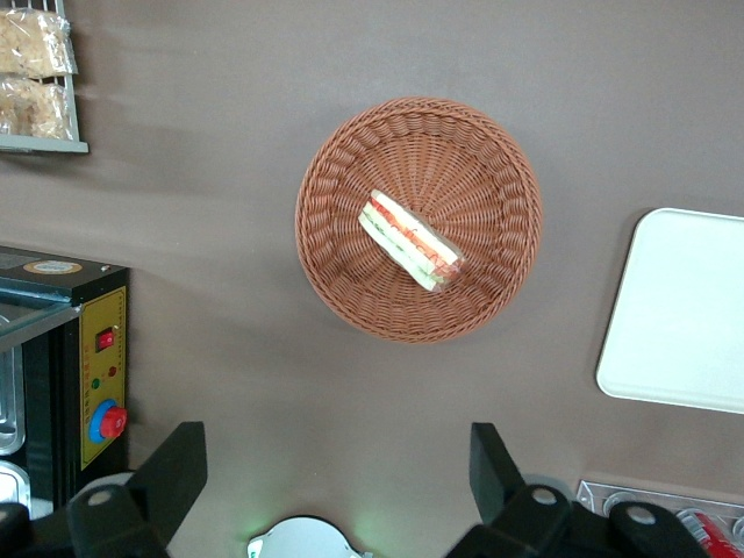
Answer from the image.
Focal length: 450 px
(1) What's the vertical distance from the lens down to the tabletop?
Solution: 59.3 centimetres
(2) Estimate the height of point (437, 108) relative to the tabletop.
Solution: 5.5 centimetres
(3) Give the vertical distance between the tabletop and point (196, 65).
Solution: 0.0 centimetres
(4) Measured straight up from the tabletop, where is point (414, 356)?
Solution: 0.0 centimetres
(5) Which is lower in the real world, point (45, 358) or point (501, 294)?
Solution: Point (501, 294)
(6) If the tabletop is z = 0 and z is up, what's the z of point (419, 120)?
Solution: 3.8 centimetres
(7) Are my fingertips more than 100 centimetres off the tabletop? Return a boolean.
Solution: False
